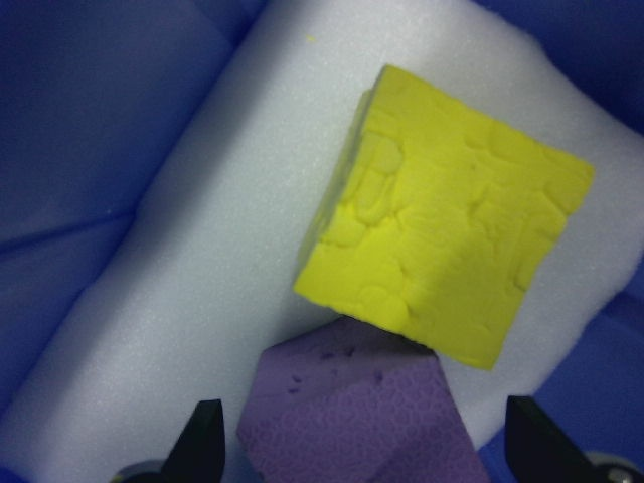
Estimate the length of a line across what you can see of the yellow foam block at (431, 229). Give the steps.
Physical size ≈ 6.1 cm
Opposite edges: (382, 328), (488, 117)
Size in the image = √((488 − 382)² + (328 − 117)²) = 236 px
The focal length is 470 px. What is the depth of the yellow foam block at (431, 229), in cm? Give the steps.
Distance = focal length × physical size / size in the image = 470 × 6.1 / 236 = 12.1 cm
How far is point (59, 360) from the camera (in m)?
0.179
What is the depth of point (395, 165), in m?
0.118
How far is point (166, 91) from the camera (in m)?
0.146
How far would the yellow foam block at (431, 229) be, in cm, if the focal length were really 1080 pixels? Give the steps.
Distance = focal length × physical size / size in the image = 1080 × 6.1 / 236 = 27.9 cm
